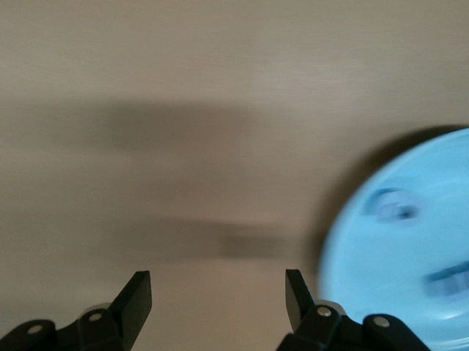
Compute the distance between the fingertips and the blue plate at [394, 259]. It's 13.5 cm.
